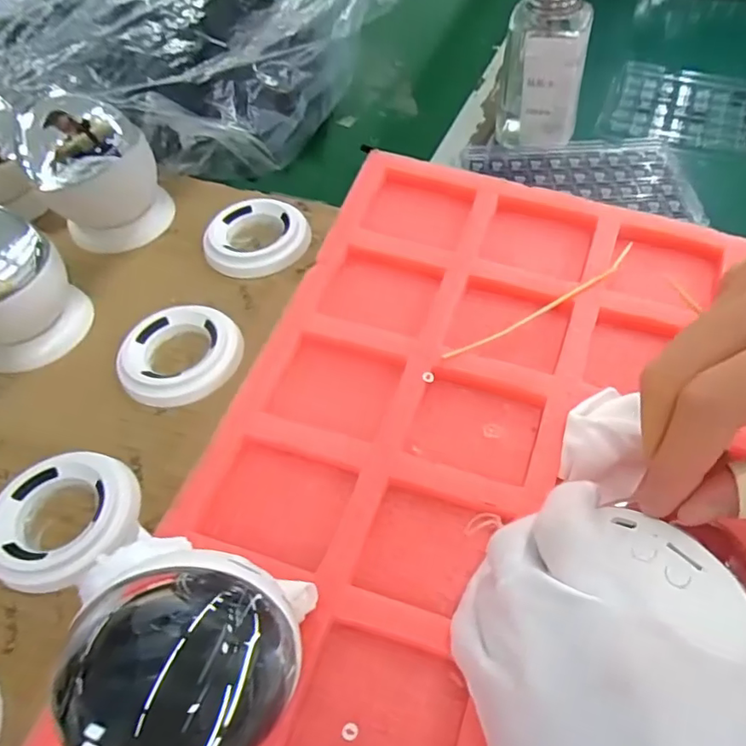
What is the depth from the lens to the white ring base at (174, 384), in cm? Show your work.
Edge pixels: (116, 356), (243, 356)
Physical size across the view: about 7.6 cm
Apparent size = 243 - 116 = 127 px
Focal length: about 530 px
Distance from the camera = focal length * physical size / apparent size = 530 * 7.6 / 127 = 31.7 cm
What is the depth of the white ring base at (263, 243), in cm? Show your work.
Edge pixels: (202, 240), (311, 239)
Physical size across the view: about 7.5 cm
Apparent size = sqrt((311 - 202)^2 + (240 - 239)^2) = 109 px
Distance from the camera = focal length * physical size / apparent size = 530 * 7.5 / 109 = 36.5 cm
